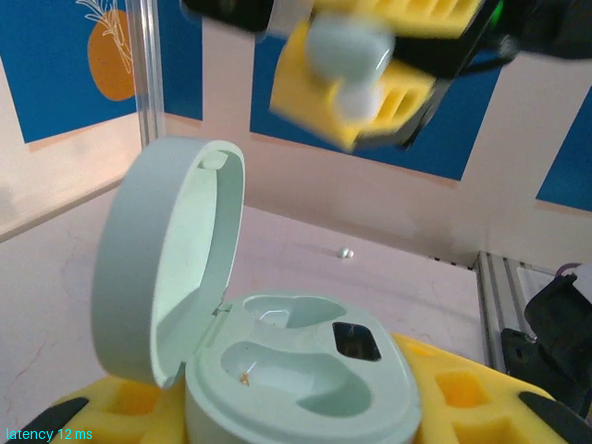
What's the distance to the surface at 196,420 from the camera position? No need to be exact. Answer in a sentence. Looking through the camera, the surface at 196,420 is about 6 centimeters away.
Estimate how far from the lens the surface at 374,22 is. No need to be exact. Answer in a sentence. The camera is separated from the surface at 374,22 by 8 centimeters.
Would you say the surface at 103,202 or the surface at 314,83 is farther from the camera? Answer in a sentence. Given the surface at 103,202 and the surface at 314,83, the farther one from the lens is the surface at 103,202.
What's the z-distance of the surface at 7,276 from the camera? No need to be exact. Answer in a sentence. The z-distance from the camera to the surface at 7,276 is 49 centimeters.
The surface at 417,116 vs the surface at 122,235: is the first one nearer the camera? Nope.
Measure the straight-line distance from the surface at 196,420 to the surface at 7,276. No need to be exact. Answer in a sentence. The estimated distance from the surface at 7,276 to the surface at 196,420 is 57 centimeters.
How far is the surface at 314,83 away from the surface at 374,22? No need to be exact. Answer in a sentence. The segment joining the surface at 314,83 and the surface at 374,22 has a length of 2 centimeters.
